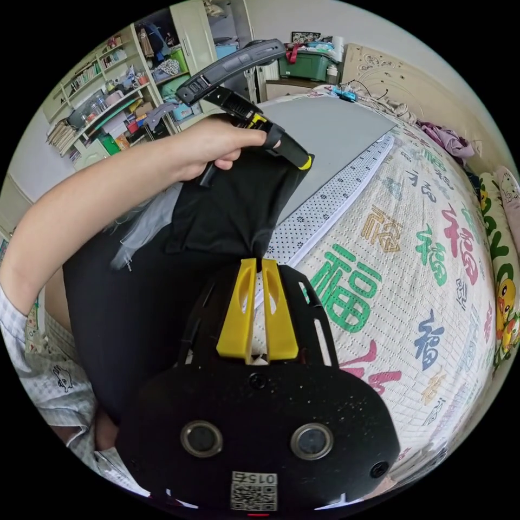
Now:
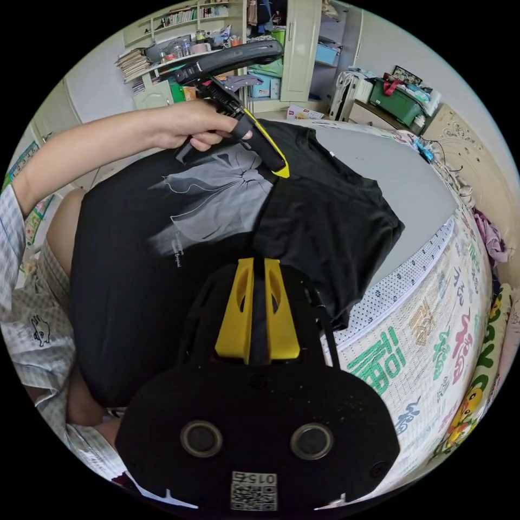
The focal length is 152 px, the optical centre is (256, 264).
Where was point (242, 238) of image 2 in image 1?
[164, 230]
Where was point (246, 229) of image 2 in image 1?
[165, 223]
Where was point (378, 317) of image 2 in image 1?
[310, 239]
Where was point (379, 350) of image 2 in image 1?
[332, 272]
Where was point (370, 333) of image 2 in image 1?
[308, 258]
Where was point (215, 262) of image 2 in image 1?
[149, 256]
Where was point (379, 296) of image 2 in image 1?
[304, 220]
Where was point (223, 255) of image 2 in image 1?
[153, 248]
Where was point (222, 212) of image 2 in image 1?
[149, 220]
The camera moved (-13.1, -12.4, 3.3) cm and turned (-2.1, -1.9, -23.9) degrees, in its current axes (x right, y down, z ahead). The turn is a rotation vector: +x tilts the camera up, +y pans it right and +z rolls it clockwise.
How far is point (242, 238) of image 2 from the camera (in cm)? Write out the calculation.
Match in image 1: (164, 230)
Lens distortion: too large to triangulate
Estimated depth ≈ 29.3 cm
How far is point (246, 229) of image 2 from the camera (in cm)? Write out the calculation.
Match in image 1: (165, 223)
Lens distortion: too large to triangulate
Estimated depth ≈ 30.0 cm
